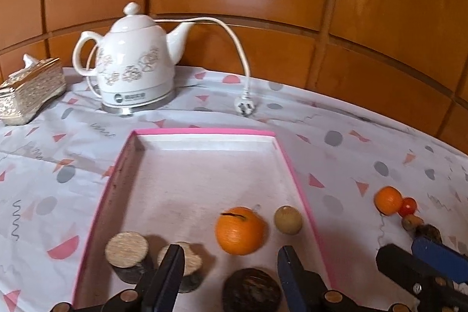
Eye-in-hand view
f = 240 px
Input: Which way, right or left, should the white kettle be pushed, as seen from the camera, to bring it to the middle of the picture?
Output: right
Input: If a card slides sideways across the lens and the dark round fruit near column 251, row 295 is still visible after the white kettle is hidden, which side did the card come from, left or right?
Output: left
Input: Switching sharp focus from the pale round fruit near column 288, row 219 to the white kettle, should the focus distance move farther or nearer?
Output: farther
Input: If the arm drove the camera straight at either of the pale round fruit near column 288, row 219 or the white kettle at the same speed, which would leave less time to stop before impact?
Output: the pale round fruit
